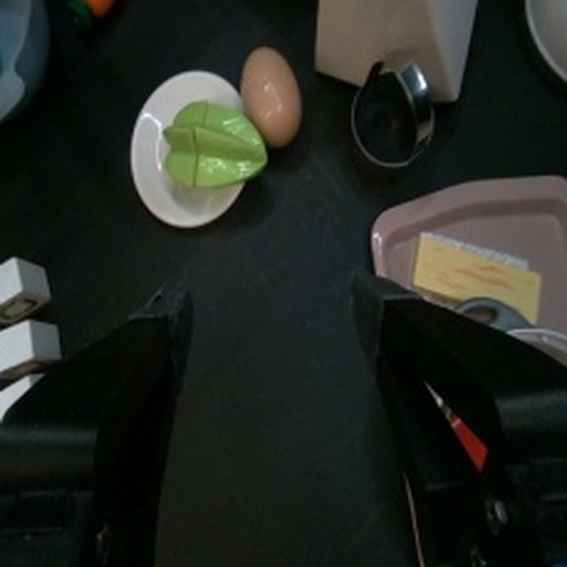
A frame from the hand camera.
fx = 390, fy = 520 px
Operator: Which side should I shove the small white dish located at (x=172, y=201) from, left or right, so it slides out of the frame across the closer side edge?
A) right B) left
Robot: A) right
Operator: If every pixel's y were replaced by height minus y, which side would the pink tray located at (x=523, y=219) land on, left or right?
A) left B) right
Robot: B) right
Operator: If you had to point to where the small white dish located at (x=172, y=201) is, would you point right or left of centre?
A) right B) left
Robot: B) left
